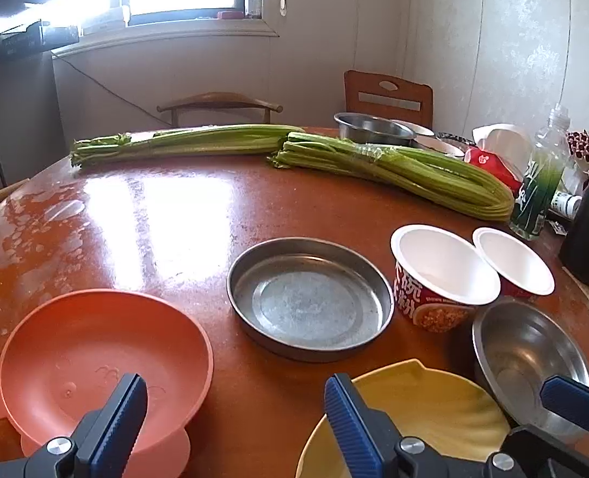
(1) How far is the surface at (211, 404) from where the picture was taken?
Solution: 19 centimeters.
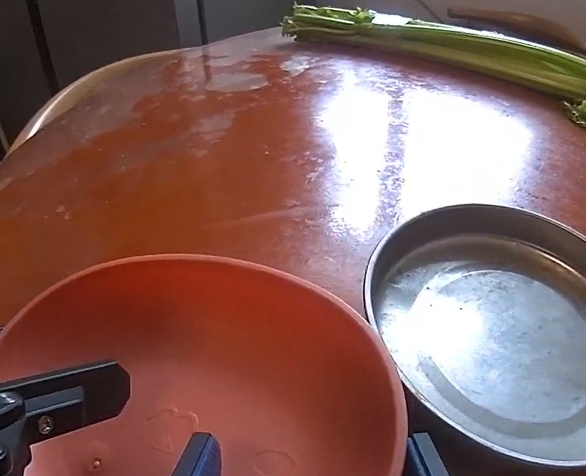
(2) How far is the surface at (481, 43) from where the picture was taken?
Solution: 43 centimeters.
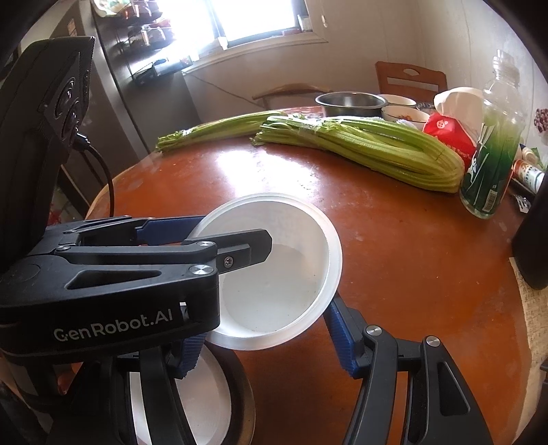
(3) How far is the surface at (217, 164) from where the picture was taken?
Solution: 41 centimeters.
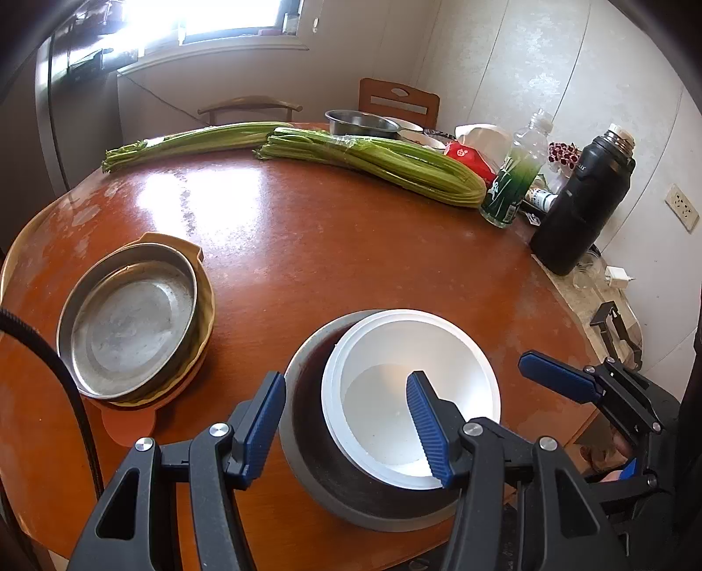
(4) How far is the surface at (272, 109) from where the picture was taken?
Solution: 98 centimeters.
